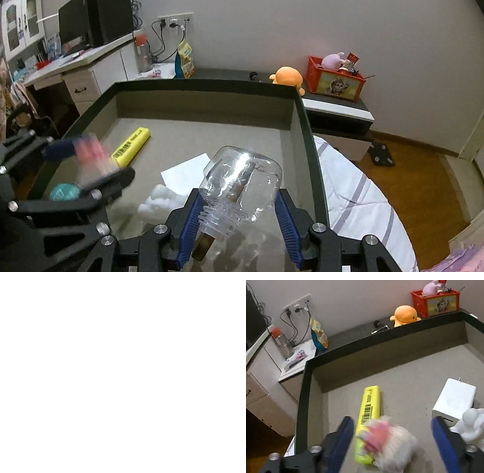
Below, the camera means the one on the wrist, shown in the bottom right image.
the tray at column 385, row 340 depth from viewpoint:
0.222 meters
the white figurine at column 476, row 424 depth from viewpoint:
0.088 meters
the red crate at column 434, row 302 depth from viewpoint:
0.867 meters
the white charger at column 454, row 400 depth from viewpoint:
0.134 meters
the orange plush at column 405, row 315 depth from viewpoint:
0.844 meters
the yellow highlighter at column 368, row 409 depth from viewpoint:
0.175 meters
